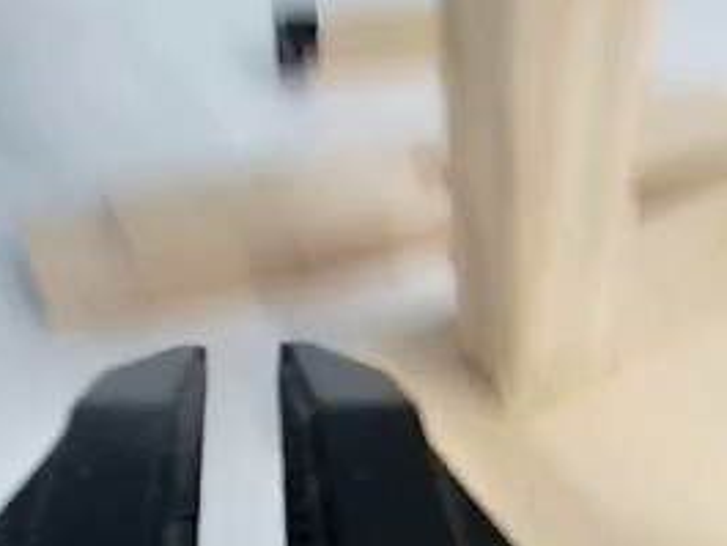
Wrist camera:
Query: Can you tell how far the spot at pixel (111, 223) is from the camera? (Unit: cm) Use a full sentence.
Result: Looking through the camera, the spot at pixel (111, 223) is about 23.4 centimetres away.
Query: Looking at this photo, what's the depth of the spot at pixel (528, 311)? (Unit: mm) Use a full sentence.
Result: From the lens, the spot at pixel (528, 311) is about 194 millimetres away.
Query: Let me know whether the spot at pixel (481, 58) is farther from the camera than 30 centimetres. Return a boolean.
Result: False
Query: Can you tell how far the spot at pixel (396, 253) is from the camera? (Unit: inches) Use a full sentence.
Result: The estimated depth of the spot at pixel (396, 253) from the camera is 9.8 inches.
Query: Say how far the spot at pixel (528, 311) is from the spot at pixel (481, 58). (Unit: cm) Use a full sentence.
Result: As the crow flies, the spot at pixel (528, 311) to the spot at pixel (481, 58) is 6.0 centimetres.
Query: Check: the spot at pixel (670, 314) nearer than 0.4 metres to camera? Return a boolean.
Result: True
